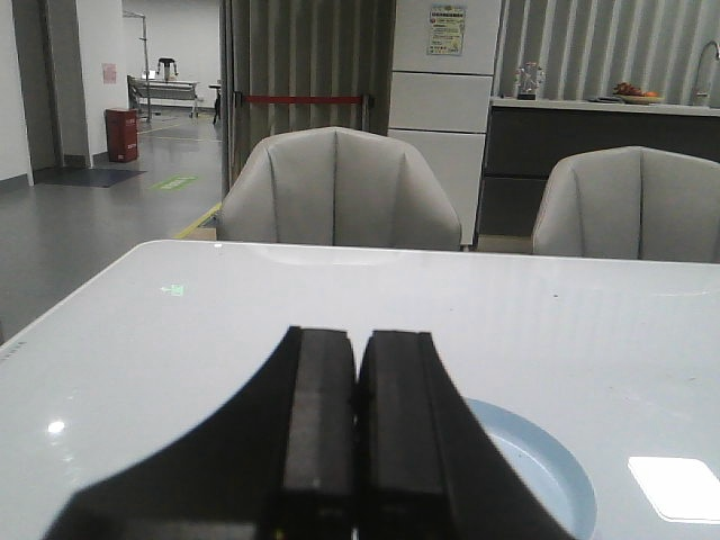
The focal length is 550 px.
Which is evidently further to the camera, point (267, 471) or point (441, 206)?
point (441, 206)

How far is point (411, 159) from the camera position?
1190mm

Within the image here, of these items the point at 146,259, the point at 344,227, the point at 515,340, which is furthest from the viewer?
the point at 344,227

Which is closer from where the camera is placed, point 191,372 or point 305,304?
point 191,372

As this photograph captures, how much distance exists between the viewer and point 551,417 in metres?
0.479

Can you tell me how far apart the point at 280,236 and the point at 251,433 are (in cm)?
111.2

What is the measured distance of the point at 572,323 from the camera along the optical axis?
0.670 meters

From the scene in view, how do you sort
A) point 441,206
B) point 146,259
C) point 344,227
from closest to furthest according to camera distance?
point 146,259, point 441,206, point 344,227

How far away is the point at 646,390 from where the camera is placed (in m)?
0.527

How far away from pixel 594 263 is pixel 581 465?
576 millimetres

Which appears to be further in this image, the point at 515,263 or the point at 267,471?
the point at 515,263

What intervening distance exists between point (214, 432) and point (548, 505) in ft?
1.221

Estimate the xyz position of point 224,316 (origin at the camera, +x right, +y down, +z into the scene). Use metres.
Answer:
(-0.160, 0.084, 0.648)

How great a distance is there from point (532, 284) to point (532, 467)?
1.363ft

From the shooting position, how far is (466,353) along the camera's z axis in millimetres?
583

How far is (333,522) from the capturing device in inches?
2.81

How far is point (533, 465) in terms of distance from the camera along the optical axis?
420 millimetres

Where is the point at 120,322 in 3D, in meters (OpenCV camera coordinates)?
(-0.270, 0.087, 0.623)

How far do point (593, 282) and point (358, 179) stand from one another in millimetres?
554

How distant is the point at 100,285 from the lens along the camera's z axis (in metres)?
0.727

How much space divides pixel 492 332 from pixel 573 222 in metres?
0.523

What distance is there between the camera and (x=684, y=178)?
1090mm

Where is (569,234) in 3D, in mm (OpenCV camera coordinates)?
(399, -20, 1059)
